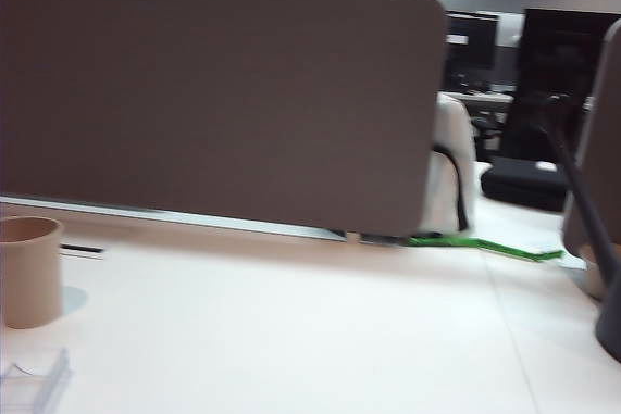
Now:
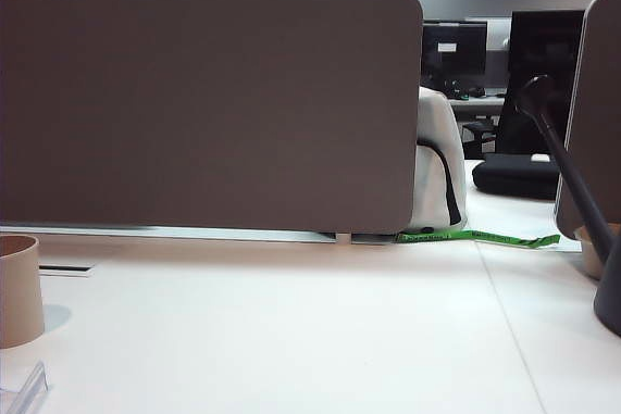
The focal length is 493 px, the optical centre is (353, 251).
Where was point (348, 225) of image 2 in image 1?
[358, 226]
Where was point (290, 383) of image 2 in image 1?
[304, 384]
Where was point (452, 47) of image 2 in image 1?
[462, 39]
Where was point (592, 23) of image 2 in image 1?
[615, 48]
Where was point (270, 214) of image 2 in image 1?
[283, 208]
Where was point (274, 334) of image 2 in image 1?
[287, 333]
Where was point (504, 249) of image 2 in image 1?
[508, 260]
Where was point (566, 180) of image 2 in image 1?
[576, 199]
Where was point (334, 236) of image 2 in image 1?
[343, 234]
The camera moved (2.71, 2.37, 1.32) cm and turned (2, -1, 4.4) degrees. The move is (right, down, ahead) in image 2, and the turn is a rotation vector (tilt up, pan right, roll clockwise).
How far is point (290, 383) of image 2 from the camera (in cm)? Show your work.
Match in image 1: (304, 384)
Lens distortion: small
With the camera's turn undone = (304, 384) rotated by (-2, 1, -4.4) degrees = (323, 406)
Disparity in x = 323 − 290 = 33 px
Pixels from centre = 323 − 353 = -30 px
Depth = (focal length × move right − pixels from centre × move ahead) / disparity = (493 × 2.71 − (-30) × 1.32) / 33 = (1336.03 − (-39.6)) / 33 = 1375.63 / 33 = 41.7 cm
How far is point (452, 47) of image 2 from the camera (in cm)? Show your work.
Match in image 1: (462, 39)
Lens distortion: small
With the camera's turn undone = (462, 39) rotated by (-2, 1, -4.4) degrees = (454, 50)
Disparity in y = 50 − 47 = 3 px, too small to triangulate
Estimated depth ≈ 383.9 cm
